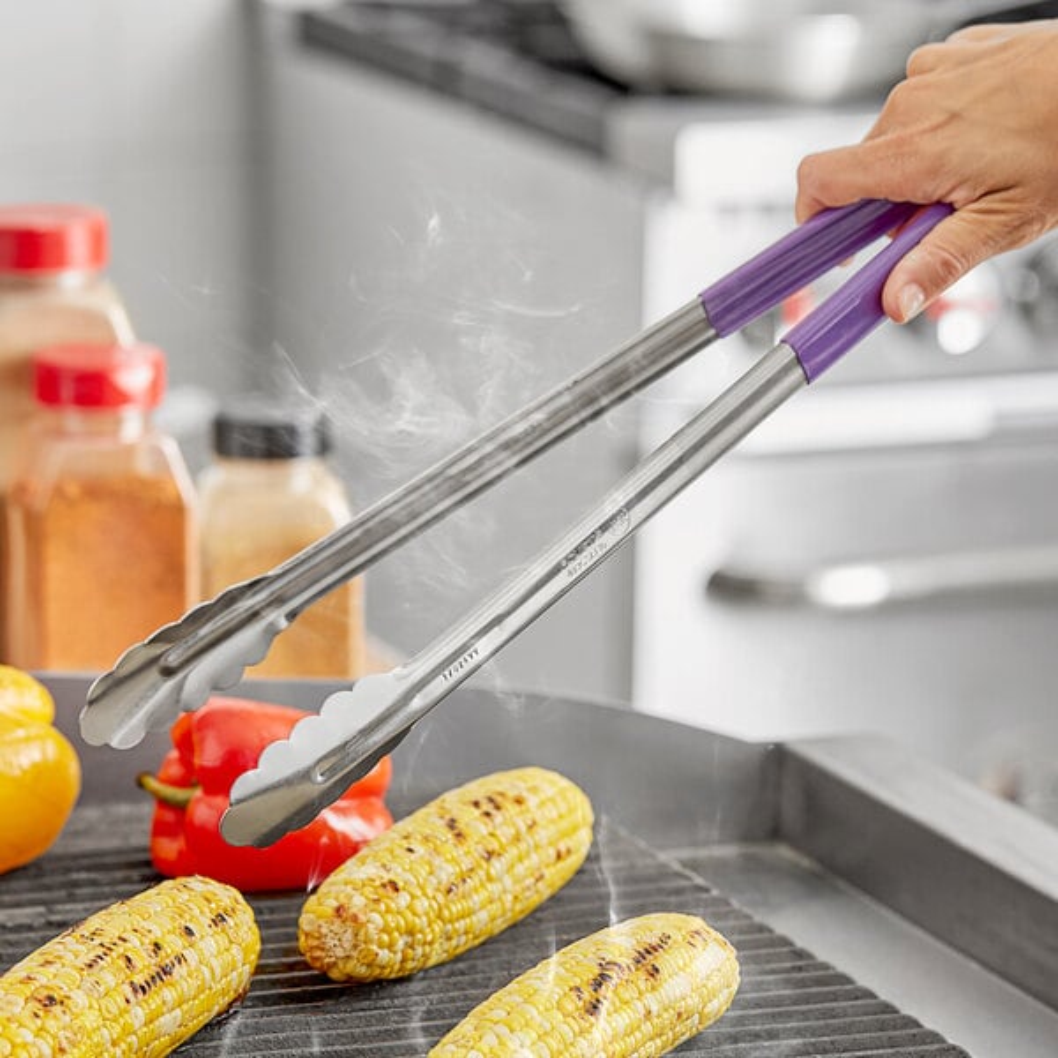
distance from the charred corn at x=447, y=877 to the grilled corn on the cob at x=607, y=995 ... 0.11 meters
lens-to-grilled corn on the cob at x=607, y=995 distance ... 1.20 meters
farther target (the surface at x=889, y=554, the charred corn at x=447, y=877) ... the surface at x=889, y=554
the surface at x=900, y=524 distance to camera ... 2.21 meters
the red bell pepper at x=210, y=789 camera distance ... 1.37 meters
